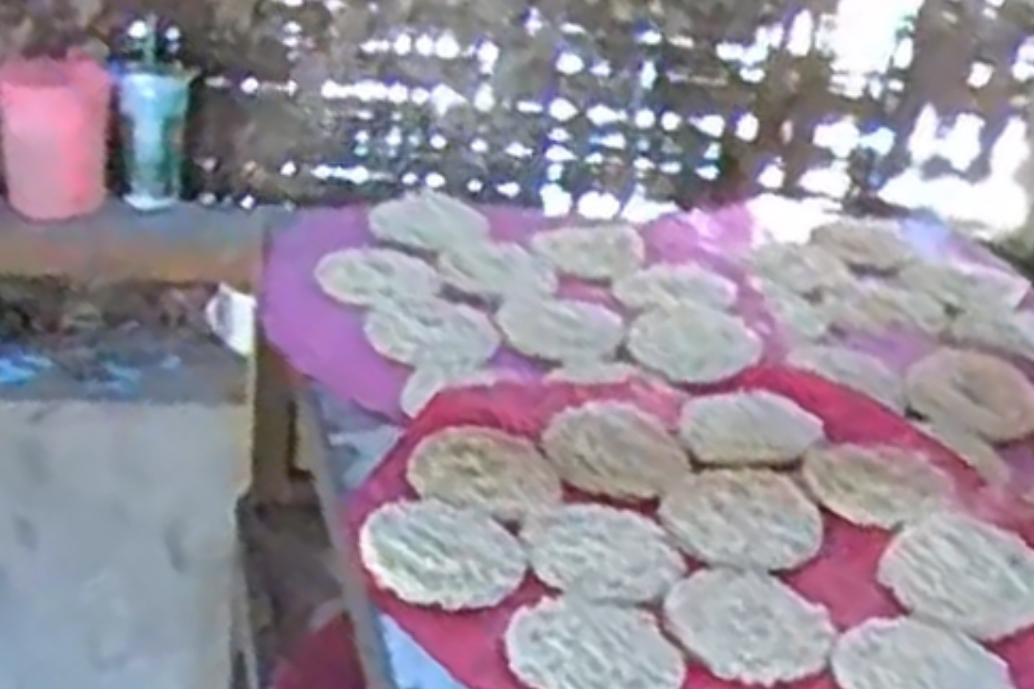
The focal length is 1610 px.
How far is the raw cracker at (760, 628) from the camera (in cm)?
77.1
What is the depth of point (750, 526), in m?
0.847
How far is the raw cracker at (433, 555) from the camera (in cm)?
79.8
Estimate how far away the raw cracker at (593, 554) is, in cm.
81.6
